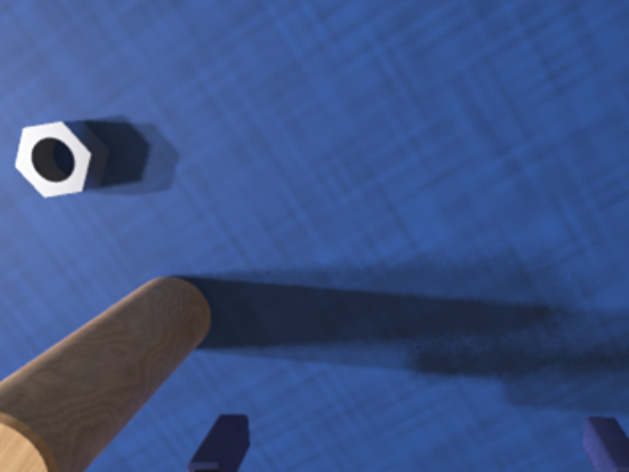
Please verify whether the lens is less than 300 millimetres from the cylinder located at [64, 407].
yep
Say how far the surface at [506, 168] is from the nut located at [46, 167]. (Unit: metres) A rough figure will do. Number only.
0.13
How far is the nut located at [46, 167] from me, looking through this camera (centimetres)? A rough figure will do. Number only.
18
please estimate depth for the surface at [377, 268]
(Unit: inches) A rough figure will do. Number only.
7
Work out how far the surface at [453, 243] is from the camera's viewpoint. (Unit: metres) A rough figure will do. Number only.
0.17
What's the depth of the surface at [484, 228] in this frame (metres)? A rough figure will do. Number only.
0.17
